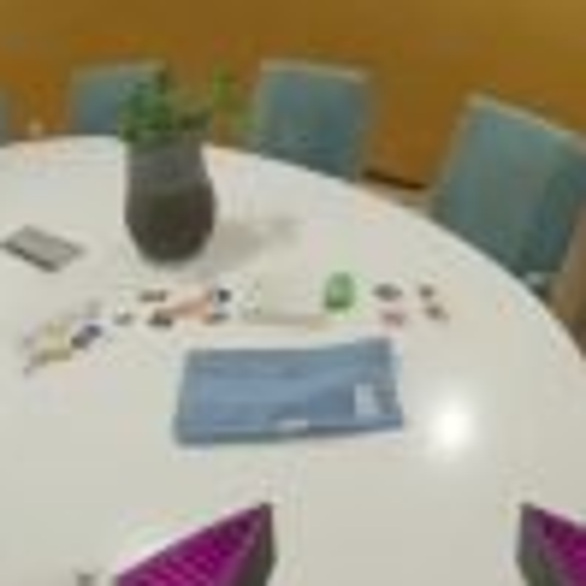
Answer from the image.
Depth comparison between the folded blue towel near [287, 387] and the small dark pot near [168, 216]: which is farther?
small dark pot
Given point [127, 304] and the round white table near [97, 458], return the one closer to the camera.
round white table near [97, 458]
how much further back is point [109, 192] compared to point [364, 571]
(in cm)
89.6
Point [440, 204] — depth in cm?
163.1
